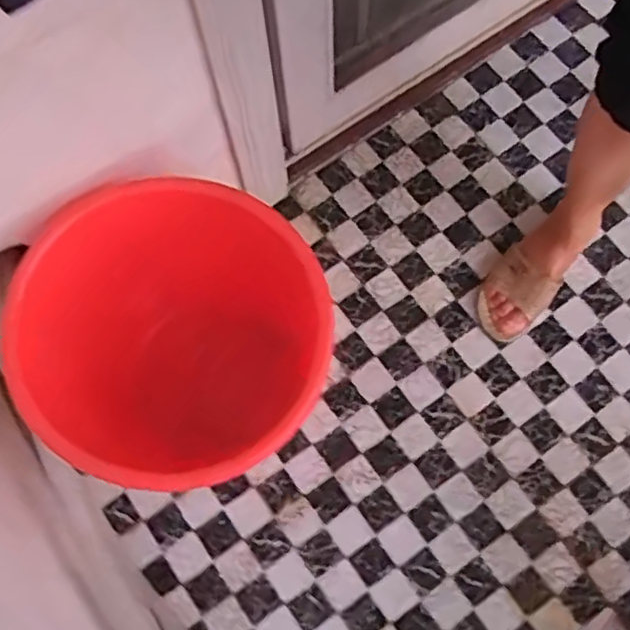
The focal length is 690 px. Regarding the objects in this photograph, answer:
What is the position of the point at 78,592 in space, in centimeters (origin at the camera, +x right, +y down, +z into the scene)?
(-29.5, 34.6, 85.5)

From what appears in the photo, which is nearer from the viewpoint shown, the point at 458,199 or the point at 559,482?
the point at 559,482

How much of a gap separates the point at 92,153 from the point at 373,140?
0.491 m

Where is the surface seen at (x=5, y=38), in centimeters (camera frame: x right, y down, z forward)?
(-24.7, -22.1, 54.9)

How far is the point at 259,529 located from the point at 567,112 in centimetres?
79.3

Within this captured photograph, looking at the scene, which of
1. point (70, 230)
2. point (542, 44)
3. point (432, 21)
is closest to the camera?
point (70, 230)

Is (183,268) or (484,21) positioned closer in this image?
(183,268)

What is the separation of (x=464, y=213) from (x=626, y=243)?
0.803ft

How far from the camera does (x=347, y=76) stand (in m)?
0.995

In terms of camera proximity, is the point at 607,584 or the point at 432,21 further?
the point at 432,21

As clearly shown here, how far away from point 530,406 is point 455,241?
0.269 m

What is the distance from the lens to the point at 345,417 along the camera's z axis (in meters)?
0.965

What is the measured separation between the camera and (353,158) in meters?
1.076

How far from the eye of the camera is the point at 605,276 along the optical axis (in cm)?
101.1

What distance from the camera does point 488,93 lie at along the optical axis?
42.94 inches

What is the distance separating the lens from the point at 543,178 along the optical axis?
1054 millimetres

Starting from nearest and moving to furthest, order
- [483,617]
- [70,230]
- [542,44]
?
[70,230], [483,617], [542,44]

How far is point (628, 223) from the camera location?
103.5cm

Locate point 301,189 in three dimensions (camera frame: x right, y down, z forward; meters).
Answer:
(-0.021, -0.195, 1.064)

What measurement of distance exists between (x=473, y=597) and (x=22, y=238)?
0.716 m

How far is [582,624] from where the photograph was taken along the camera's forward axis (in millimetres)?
882

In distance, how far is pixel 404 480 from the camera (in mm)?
937

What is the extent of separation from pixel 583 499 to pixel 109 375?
2.142 feet
